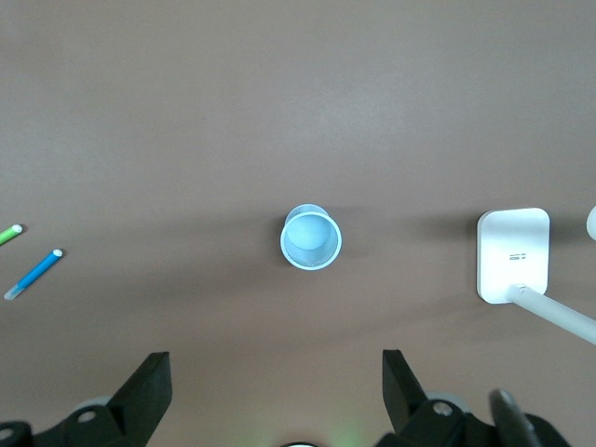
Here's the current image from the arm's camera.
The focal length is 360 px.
distance camera pixel x=127, y=254
a: 17.2 inches
b: 25.0 inches
Answer: b
Measure how far pixel x=127, y=254 and pixel x=143, y=216 are from each other.
a: 13.4 inches
b: 6.4 inches
c: 3.0 inches
d: 28.2 inches
Answer: c
If I'm looking through this camera, how far away is pixel x=143, y=216?
a: 35.0 inches
b: 24.5 inches
Answer: b
Give me the depth of pixel x=264, y=143.
a: 3.2 inches
b: 6.2 inches
c: 12.1 inches
d: 23.7 inches
Answer: d
Given 32 inches, is pixel x=185, y=51 nearer the camera than that?
a: No
b: Yes
Answer: b
